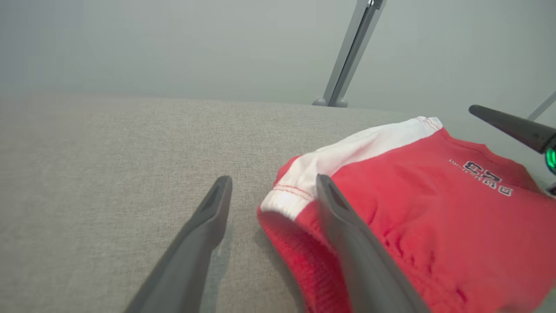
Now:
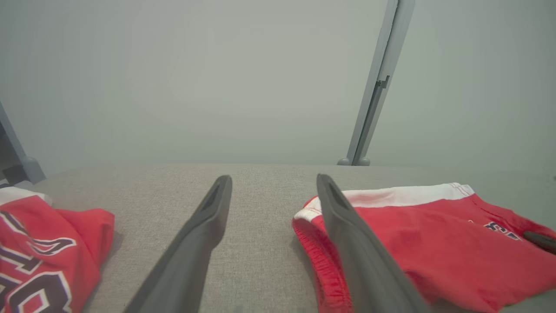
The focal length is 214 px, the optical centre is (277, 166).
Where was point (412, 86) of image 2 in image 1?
[409, 10]
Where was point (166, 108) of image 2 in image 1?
[73, 14]
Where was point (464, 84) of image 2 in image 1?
[464, 16]
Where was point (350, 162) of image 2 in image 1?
[326, 103]
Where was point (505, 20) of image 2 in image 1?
out of view
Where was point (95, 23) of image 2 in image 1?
out of view
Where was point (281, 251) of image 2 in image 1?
[248, 246]
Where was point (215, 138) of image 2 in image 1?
[155, 64]
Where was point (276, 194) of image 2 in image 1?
[238, 146]
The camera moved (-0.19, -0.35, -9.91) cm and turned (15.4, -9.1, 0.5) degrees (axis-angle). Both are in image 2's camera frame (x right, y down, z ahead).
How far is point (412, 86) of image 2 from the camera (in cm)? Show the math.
Match in image 1: (409, 10)
Lens distortion: too large to triangulate
Depth ≈ 61.3 cm
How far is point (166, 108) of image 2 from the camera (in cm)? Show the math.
Match in image 1: (73, 14)
Lens distortion: too large to triangulate
Depth ≈ 56.3 cm
